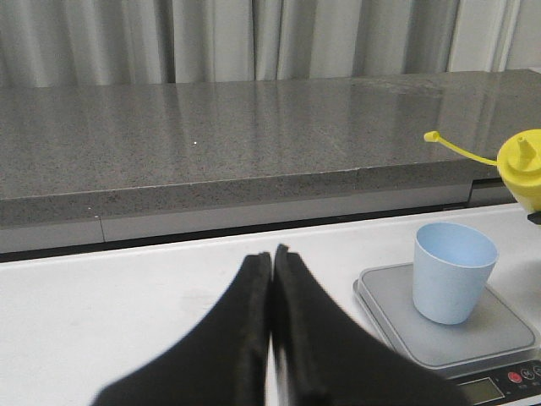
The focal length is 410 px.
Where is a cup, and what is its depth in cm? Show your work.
Location: (448, 296)
Edges: (449, 324), (458, 224)
Size in pixels = √((458 − 449)² + (324 − 224)²) = 100 px
Actual size ≈ 10.0 cm
Depth = focal length × actual size / size in pixels = 410 × 10.0 / 100 = 41.0 cm
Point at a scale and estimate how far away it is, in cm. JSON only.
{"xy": [487, 353], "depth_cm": 38.9}
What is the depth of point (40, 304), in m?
0.498
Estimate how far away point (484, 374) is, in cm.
38.7
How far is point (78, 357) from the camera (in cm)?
43.1
